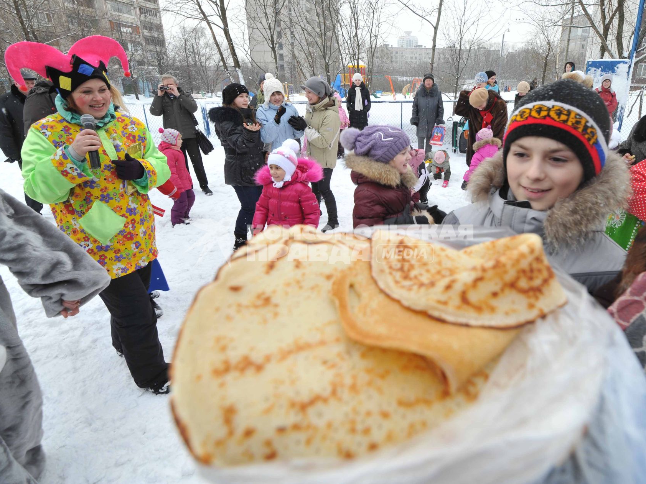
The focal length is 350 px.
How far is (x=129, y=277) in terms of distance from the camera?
2.39 metres

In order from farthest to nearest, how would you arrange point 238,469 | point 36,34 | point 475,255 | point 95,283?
point 36,34, point 95,283, point 475,255, point 238,469

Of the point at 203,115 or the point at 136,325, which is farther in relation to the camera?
the point at 203,115

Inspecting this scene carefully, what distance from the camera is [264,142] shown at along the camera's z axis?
5.47 meters

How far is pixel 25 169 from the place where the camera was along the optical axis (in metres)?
2.05

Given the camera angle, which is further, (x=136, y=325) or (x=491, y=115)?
(x=491, y=115)

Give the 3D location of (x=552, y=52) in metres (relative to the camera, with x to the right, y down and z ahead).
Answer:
(14.12, -11.64, 21.49)

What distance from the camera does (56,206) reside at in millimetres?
2260

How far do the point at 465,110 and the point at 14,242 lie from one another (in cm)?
708

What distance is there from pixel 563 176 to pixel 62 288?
93.7 inches

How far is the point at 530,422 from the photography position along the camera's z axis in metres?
0.47

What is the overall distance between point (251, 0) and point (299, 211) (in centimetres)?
1375

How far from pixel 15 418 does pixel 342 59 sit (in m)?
16.1

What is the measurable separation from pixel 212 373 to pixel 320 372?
16 cm

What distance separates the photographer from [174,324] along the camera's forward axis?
3437 mm

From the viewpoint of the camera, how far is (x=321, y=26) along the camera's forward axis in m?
13.5

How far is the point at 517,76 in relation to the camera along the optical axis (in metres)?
45.4

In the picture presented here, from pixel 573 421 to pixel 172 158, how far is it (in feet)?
20.7

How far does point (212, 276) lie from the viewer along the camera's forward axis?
435 centimetres

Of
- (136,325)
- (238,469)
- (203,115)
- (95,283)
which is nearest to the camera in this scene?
(238,469)

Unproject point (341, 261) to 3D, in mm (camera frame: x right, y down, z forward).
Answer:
(36, 37, 682)

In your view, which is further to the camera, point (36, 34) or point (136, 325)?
point (36, 34)

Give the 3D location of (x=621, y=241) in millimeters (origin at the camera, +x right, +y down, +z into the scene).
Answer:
(2416, -2, 2818)
